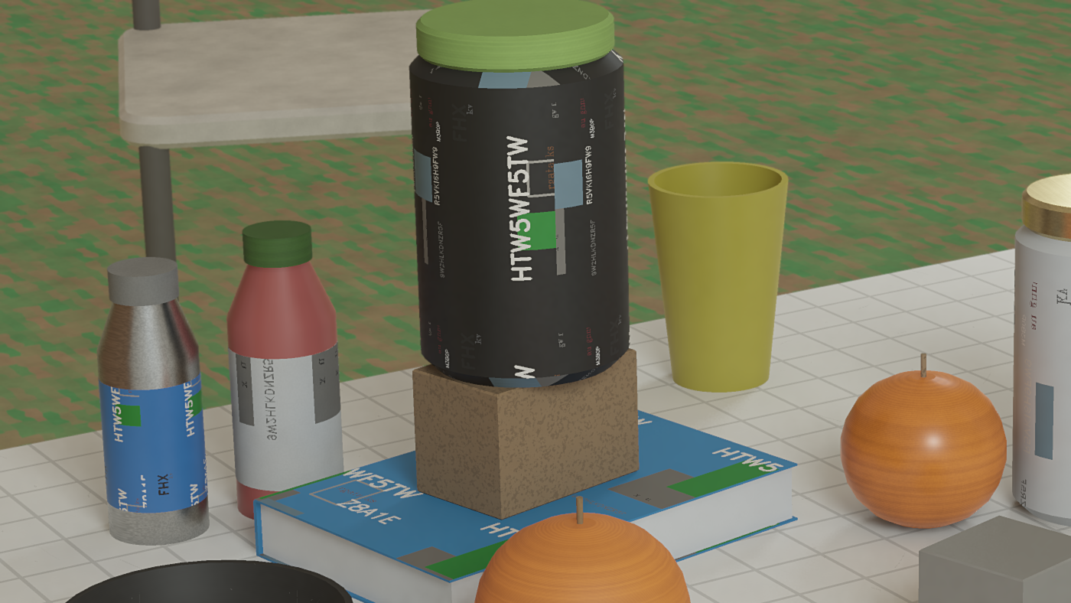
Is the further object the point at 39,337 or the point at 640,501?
the point at 39,337

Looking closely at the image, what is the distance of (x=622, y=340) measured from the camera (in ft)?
4.622

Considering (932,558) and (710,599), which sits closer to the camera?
(932,558)

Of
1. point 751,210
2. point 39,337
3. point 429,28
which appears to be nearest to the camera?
point 429,28

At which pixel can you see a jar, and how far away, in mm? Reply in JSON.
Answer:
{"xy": [520, 191], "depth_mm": 1362}

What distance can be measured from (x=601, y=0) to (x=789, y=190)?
1.298 meters

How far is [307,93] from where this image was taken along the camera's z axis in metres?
3.145

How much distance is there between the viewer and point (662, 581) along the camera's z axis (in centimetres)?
124.2

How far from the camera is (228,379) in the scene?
381.2cm

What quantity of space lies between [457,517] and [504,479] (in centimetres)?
2.7

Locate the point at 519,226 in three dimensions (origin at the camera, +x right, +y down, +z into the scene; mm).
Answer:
(-7, -31, 1366)

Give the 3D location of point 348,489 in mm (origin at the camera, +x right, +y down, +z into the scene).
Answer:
(-80, 80, 1443)

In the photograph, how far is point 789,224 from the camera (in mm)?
4362

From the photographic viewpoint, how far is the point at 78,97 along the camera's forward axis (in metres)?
5.170

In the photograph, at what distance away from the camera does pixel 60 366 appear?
387.7 cm

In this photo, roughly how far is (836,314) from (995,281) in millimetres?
103

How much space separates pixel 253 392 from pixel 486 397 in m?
0.127

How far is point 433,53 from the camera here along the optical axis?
4.483 feet
